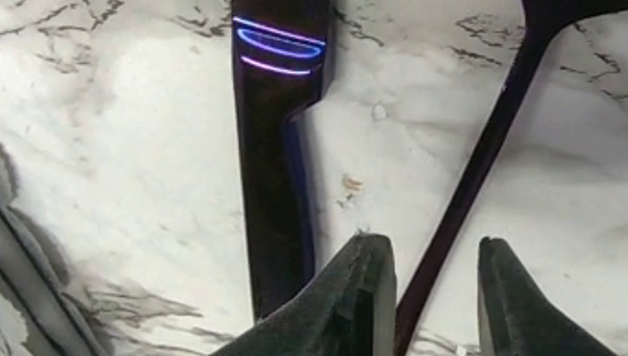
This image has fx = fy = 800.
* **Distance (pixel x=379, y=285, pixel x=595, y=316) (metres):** 0.08
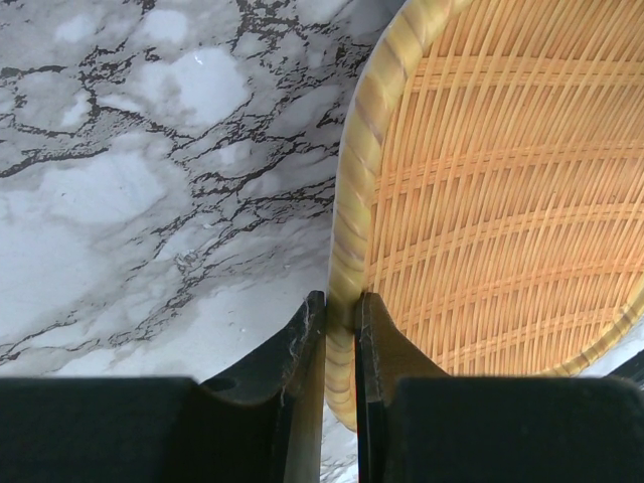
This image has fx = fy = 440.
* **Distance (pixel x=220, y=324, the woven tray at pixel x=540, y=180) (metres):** 0.15
